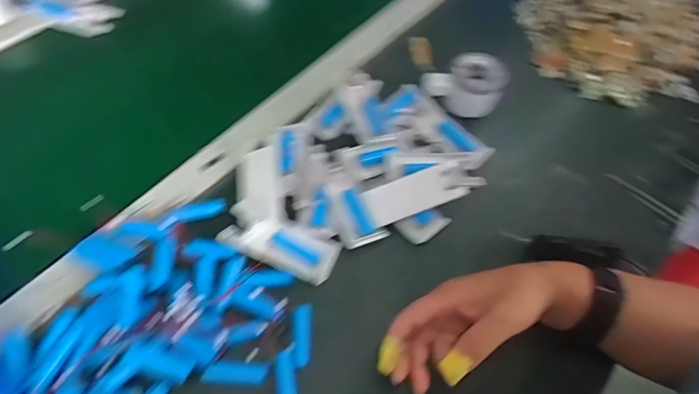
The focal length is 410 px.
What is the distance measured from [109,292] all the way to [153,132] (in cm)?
50.3

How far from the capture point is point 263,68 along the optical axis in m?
0.935

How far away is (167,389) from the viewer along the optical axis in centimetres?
32.3

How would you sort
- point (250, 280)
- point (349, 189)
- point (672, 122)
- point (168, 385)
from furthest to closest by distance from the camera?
point (672, 122) → point (349, 189) → point (250, 280) → point (168, 385)

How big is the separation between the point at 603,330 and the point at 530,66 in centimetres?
35.3

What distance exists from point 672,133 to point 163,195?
60.0 centimetres

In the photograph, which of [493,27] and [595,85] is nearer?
[595,85]

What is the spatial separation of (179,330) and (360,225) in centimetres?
18.9

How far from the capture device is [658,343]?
1.075 ft

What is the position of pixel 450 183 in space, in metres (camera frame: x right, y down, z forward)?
(0.105, -0.014, 0.425)

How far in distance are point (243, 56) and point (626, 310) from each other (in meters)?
0.859

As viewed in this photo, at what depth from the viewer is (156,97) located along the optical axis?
787 mm

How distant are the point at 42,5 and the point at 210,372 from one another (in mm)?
518

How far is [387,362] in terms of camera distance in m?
0.324

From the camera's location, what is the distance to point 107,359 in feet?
1.086

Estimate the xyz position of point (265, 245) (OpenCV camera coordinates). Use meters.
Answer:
(-0.080, 0.046, 0.390)

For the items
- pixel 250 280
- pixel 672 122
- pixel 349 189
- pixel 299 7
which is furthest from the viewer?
pixel 299 7

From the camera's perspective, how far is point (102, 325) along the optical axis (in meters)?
0.344

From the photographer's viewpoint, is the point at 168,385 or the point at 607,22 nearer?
the point at 168,385

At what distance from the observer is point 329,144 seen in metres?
0.451

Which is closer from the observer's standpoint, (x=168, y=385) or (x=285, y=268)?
(x=168, y=385)

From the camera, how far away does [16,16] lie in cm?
51.4

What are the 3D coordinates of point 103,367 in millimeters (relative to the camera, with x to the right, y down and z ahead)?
(-198, 137, 328)
